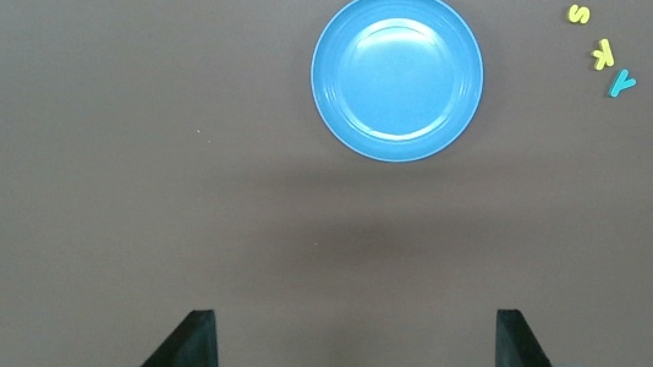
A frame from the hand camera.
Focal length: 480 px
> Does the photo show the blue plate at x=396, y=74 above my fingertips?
yes
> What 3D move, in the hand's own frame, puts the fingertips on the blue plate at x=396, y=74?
right: 2.0 centimeters; up: 10.6 centimeters; forward: 40.6 centimeters
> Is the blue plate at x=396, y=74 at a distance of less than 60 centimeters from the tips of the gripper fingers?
yes
